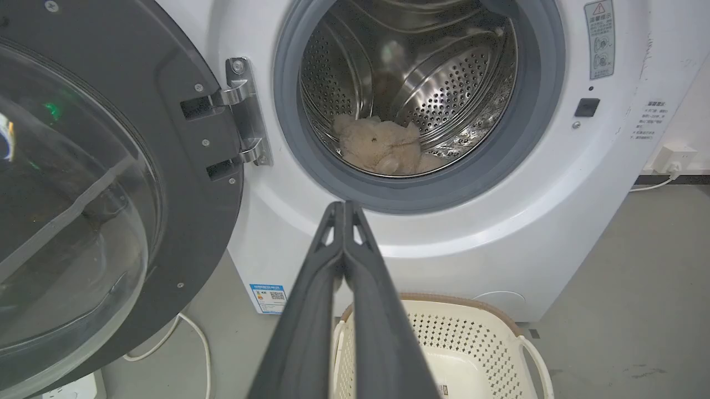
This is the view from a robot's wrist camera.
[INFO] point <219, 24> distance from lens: 302 mm
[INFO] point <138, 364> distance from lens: 582 mm
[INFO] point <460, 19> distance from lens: 652 mm
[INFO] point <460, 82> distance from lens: 726 mm
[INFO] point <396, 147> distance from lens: 579 mm
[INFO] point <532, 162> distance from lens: 371 mm
